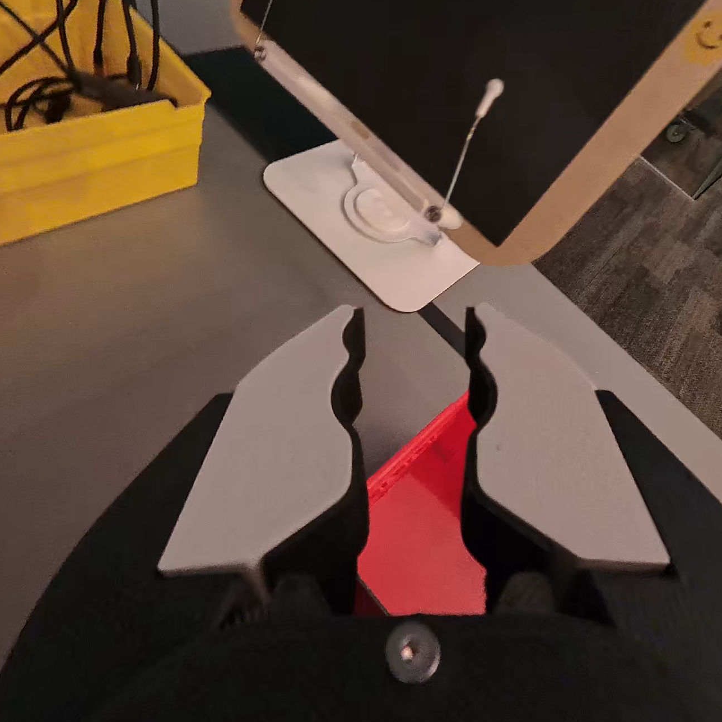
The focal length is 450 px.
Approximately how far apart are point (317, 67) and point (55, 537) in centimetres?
36.6

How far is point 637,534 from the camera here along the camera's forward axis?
0.063m

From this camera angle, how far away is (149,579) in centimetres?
6.7

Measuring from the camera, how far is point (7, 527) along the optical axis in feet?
1.000

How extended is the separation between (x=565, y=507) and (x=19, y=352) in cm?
39.0

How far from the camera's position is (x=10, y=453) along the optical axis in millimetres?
323

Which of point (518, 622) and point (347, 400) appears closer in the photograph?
point (518, 622)

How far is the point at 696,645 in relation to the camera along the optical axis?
0.051m

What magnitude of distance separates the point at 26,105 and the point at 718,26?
21.25 inches

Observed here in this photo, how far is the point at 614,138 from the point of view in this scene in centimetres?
25.1

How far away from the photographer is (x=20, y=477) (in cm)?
31.8

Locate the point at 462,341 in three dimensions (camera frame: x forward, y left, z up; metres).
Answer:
(0.448, -0.109, 0.020)

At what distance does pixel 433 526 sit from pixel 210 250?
308 millimetres

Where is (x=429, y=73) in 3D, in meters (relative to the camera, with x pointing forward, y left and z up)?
(0.298, -0.051, 0.199)

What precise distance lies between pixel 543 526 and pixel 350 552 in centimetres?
3.3

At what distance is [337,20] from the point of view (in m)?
0.323

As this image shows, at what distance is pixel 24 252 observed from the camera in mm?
388

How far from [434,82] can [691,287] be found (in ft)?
6.702

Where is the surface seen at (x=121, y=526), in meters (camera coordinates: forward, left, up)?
(0.075, 0.035, -0.025)
